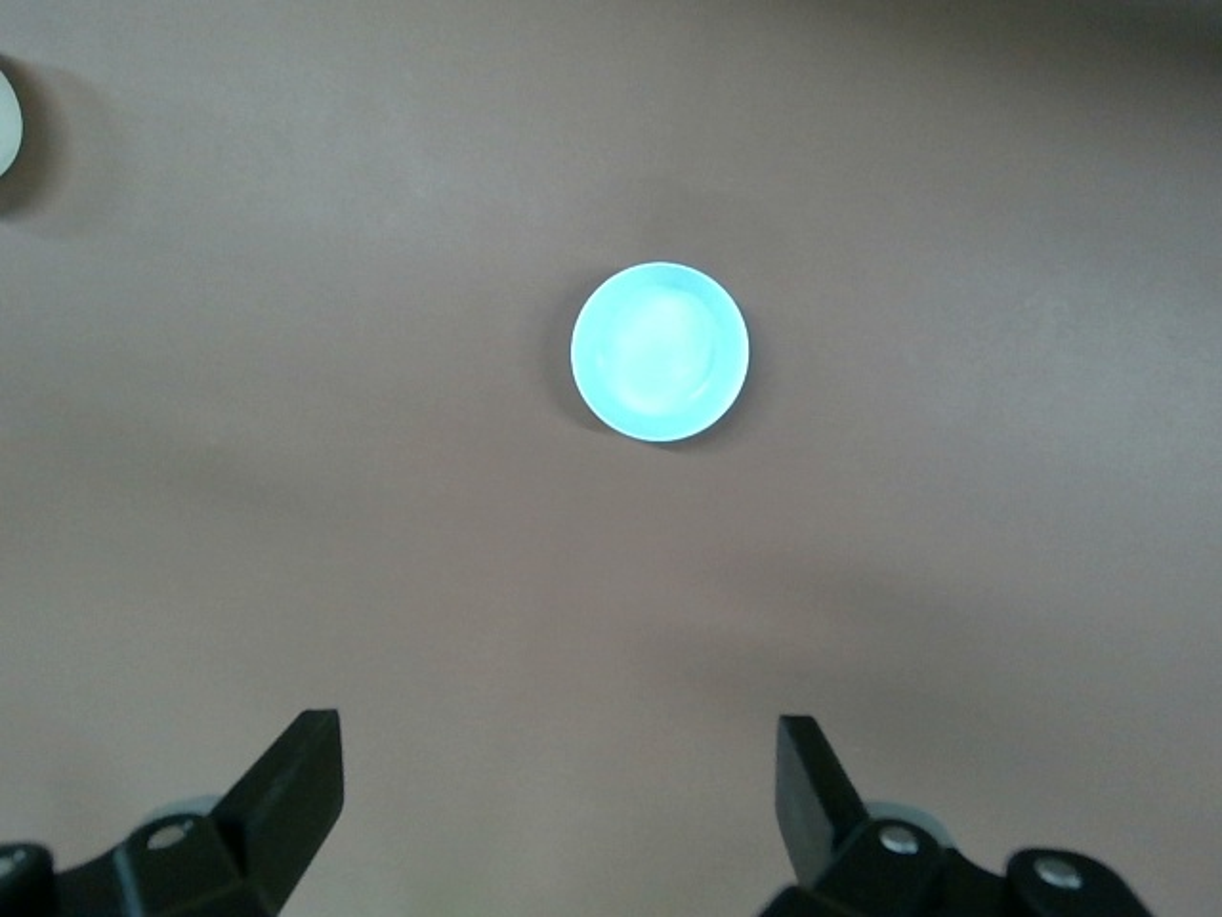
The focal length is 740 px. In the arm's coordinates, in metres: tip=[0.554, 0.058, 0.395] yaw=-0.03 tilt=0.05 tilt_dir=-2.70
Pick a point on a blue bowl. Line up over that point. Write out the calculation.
Blue bowl: pixel (661, 350)
Spot straight below the gripper: (619, 468)
Error right in the picture ≈ 0.032 m
Error up in the picture ≈ 0.087 m
Picture right, in the arm's axes = (cos(yaw), sin(yaw)) = (cos(-0.03), sin(-0.03)) = (1.000, -0.030)
Picture up, in the arm's axes = (-sin(yaw), cos(yaw)) = (0.030, 1.000)
Move = error right * picture right + error up * picture up = 0.032 * (1.000, -0.030) + 0.087 * (0.030, 1.000) = (0.035, 0.086) m
Target = tip + move = (0.554, 0.058) + (0.035, 0.086) = (0.589, 0.144) m
Length of the move = sqrt(0.035^2 + 0.086^2) = 0.093 m
Lined up already (within 0.02 m)? 0.093 >= 0.02, so no
